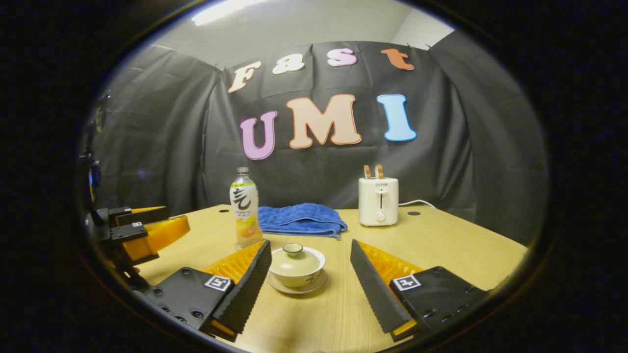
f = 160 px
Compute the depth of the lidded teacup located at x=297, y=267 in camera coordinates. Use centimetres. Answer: 18.9 cm
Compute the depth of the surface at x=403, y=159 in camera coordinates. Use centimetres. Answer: 70.3 cm
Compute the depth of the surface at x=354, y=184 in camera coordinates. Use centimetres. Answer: 79.8 cm
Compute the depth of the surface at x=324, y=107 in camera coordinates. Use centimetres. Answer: 81.3 cm
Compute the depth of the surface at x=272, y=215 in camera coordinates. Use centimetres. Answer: 56.8 cm
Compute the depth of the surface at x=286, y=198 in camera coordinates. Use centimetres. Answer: 89.2 cm
